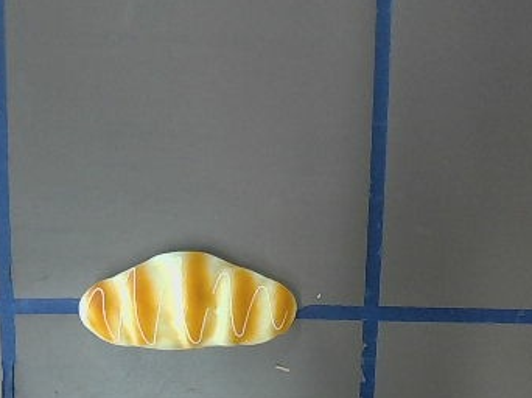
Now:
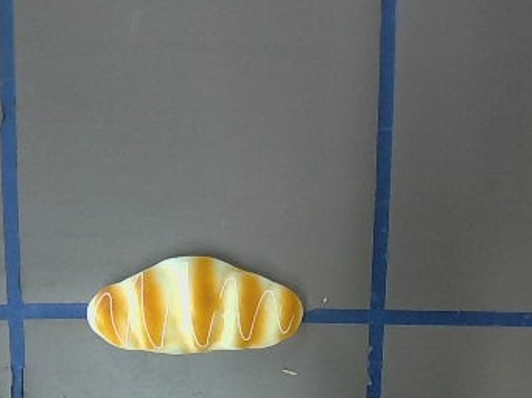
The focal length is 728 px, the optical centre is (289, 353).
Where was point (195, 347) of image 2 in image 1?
[188, 343]
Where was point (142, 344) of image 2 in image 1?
[134, 340]
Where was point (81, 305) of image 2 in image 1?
[73, 300]
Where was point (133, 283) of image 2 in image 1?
[125, 279]
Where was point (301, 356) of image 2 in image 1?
[294, 353]
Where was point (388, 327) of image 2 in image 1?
[382, 323]
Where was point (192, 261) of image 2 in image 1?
[185, 257]
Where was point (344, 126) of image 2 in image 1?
[339, 121]
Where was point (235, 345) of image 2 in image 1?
[228, 342]
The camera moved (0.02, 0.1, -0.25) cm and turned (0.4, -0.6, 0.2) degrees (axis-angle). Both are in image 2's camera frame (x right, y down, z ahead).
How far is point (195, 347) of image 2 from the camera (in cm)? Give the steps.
Same point in image 1: (188, 343)
Lens distortion: small
Corrected for the turn = (188, 343) rotated by (-0.4, 0.6, -0.2) degrees = (196, 348)
Shift in x = 196 - 195 = 1 px, too small to triangulate
Depth by eye ≈ 45.2 cm
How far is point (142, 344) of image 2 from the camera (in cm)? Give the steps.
Same point in image 1: (134, 340)
Lens distortion: small
Corrected for the turn = (134, 340) rotated by (-0.4, 0.6, -0.2) degrees = (142, 346)
Shift in y = 346 - 344 = 2 px, too small to triangulate
Depth by eye ≈ 45.1 cm
